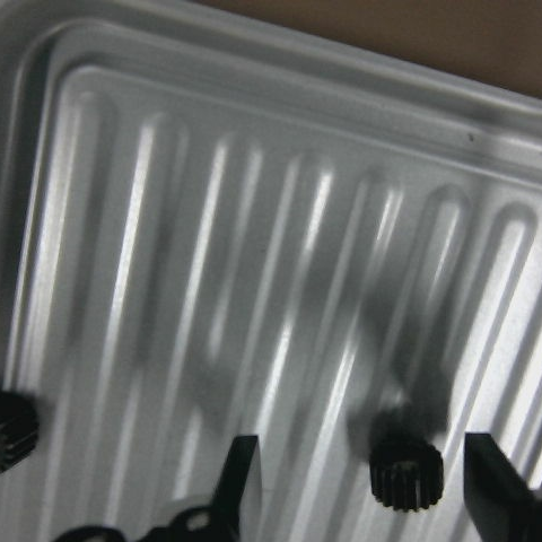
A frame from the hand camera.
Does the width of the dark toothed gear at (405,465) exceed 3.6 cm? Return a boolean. False
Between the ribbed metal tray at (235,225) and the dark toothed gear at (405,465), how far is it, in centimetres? 8.4 cm
